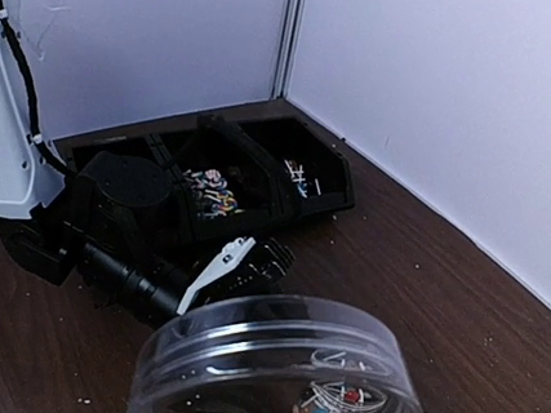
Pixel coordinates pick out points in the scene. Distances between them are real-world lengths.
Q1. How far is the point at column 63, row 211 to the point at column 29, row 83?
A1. Around 106 millimetres.

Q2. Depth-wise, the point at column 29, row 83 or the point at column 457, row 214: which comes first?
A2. Should be the point at column 29, row 83.

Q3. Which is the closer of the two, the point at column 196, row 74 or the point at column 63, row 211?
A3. It's the point at column 63, row 211.

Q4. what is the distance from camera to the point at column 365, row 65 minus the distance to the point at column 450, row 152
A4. Close to 101 millimetres.

